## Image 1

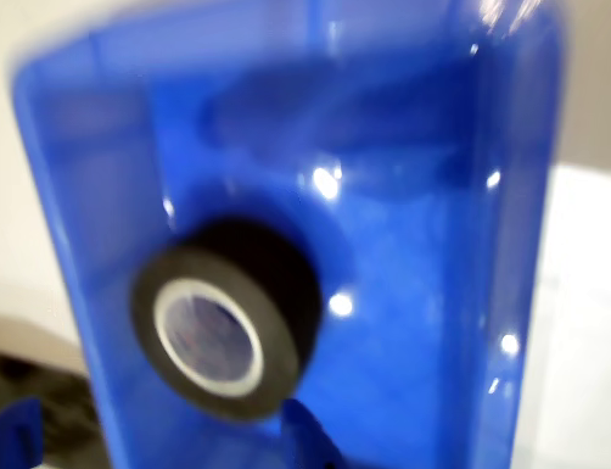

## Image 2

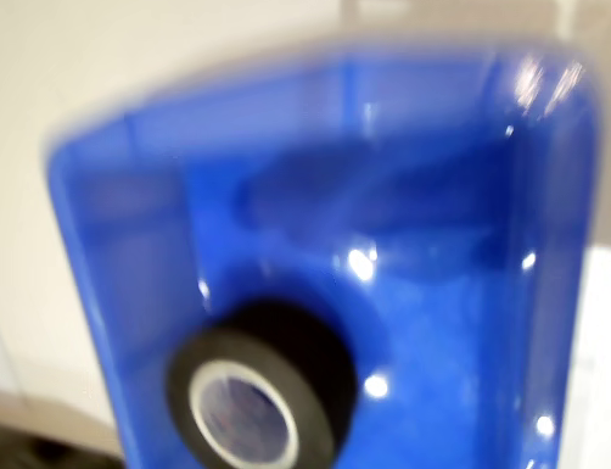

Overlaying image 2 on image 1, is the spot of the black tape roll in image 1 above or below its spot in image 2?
Above
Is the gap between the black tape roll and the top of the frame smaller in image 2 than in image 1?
No
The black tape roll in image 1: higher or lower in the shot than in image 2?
Higher
